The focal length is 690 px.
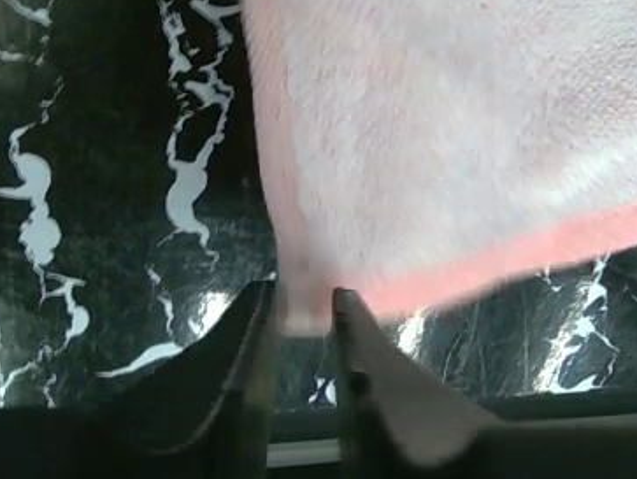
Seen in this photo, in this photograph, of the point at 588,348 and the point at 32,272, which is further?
the point at 588,348

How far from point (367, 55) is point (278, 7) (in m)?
0.022

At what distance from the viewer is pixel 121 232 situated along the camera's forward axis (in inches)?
6.22

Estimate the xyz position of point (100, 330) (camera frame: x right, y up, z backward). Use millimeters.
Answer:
(-55, -23, -173)

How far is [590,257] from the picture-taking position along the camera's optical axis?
0.660 feet

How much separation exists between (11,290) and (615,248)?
16.4 cm

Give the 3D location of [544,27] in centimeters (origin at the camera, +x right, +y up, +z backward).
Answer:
(5.1, 4.8, -15.3)

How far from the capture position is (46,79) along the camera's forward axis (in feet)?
0.438

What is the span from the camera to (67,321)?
0.169 m

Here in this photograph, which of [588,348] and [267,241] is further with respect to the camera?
[588,348]

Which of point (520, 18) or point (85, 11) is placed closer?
point (85, 11)

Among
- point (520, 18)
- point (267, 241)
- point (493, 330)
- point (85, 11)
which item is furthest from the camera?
point (493, 330)

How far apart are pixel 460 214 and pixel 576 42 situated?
49 mm

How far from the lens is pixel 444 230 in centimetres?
17.7

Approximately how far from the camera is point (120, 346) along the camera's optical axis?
177 millimetres

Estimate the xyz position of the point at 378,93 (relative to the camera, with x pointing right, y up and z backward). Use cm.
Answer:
(1.3, 3.2, -15.0)

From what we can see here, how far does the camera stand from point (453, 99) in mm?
156

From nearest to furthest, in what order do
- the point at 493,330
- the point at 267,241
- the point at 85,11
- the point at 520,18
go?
1. the point at 85,11
2. the point at 520,18
3. the point at 267,241
4. the point at 493,330

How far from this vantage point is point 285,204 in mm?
159

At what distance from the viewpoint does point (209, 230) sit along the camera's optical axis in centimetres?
16.4

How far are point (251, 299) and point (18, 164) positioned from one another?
0.059 m

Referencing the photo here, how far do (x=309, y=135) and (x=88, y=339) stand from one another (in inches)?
3.05
